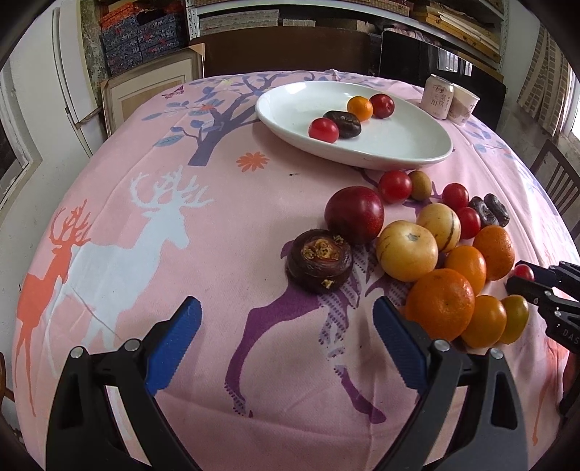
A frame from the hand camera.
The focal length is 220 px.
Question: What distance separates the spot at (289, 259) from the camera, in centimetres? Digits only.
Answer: 13.4

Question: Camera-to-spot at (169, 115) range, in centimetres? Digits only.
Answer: 30.8

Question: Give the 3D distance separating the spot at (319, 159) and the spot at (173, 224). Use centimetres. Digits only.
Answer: 15.0

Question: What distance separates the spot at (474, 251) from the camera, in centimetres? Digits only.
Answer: 11.8

